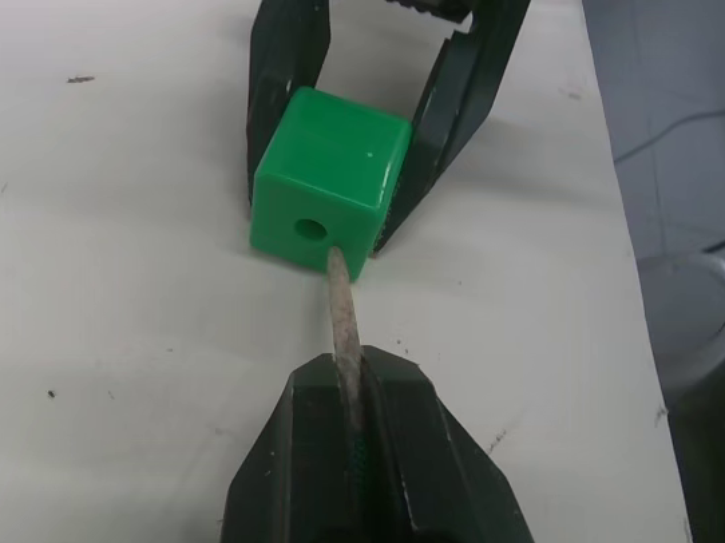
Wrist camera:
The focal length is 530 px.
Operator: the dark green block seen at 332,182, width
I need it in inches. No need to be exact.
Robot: 1
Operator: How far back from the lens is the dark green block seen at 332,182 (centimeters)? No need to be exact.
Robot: 11
